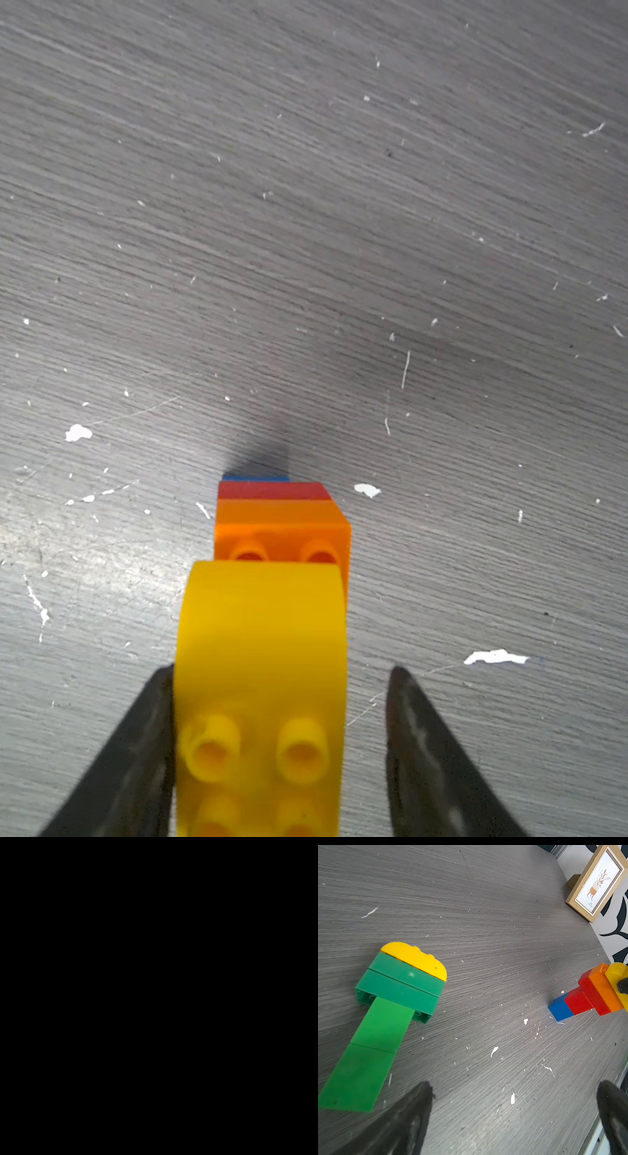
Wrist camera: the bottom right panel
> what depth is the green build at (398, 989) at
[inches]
Depth: 6.9 in.
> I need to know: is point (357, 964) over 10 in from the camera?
Nope
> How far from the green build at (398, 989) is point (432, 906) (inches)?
About 6.0 in, straight-line.
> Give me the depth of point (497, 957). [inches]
Somewhere near 11.5 in.
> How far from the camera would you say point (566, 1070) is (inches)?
Roughly 10.7 in.
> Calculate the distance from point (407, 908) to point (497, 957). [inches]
Close to 5.5 in.
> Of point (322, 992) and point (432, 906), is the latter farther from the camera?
Yep
